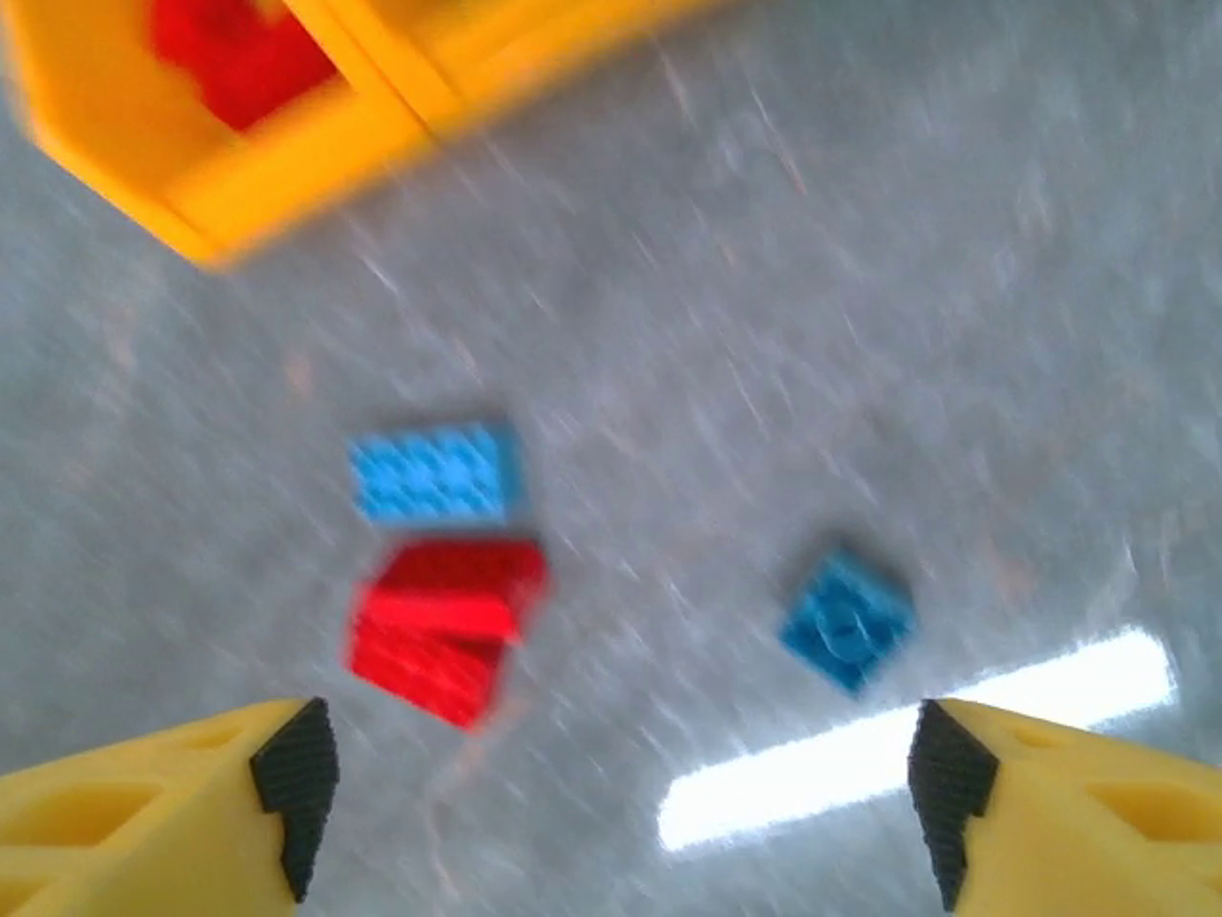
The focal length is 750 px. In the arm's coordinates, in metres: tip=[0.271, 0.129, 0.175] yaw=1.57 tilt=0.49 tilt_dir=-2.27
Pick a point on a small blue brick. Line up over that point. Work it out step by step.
Small blue brick: at (846, 619)
Where the gripper would land: (814, 487)
Gap right in the picture ~ 0.014 m
Gap up in the picture ~ -0.037 m
Picture right, in the arm's axes = (cos(yaw), sin(yaw)) = (cos(1.57), sin(1.57)) = (0.001, 1.000)
Picture up, in the arm's axes = (-sin(yaw), cos(yaw)) = (-1.000, 0.001)
Move = gap right * picture right + gap up * picture up = 0.014 * (0.001, 1.000) + (-0.037) * (-1.000, 0.001) = (0.037, 0.014) m
New position = tip + move = (0.271, 0.129) + (0.037, 0.014) = (0.308, 0.143) m
Length of the move = sqrt(0.037**2 + 0.014**2) = 0.040 m
Lined up to begin with (within 0.02 m)? 0.040 >= 0.02, so no
